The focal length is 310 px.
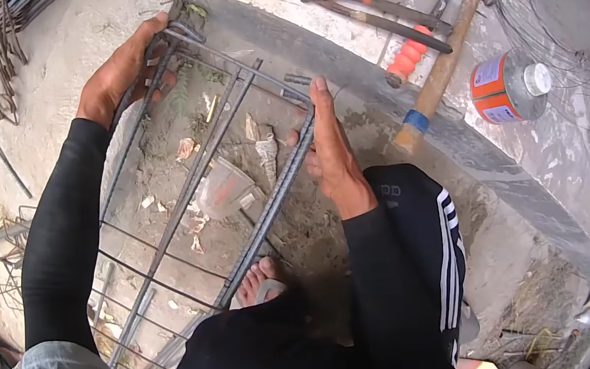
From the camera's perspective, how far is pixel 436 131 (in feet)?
1.707

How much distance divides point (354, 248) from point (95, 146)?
33.2cm

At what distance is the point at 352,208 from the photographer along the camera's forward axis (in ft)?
1.225

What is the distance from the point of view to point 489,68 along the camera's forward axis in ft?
1.174

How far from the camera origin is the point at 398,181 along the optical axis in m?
0.419

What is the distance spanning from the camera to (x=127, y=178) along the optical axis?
22.11 inches

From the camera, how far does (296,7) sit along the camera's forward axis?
389mm

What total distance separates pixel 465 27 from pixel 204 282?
2.301 ft

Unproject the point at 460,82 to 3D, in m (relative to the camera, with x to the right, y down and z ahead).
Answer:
(0.259, -0.146, 0.408)

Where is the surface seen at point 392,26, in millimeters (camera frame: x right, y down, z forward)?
(136, -200, 357)

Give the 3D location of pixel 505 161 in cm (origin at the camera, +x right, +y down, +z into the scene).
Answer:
(36.5, -3.0, 44.2)

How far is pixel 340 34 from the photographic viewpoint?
1.301 feet

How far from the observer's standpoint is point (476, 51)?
403mm

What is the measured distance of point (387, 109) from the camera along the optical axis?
555 millimetres

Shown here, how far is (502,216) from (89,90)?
0.835 m

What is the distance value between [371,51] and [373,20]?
4.8 centimetres
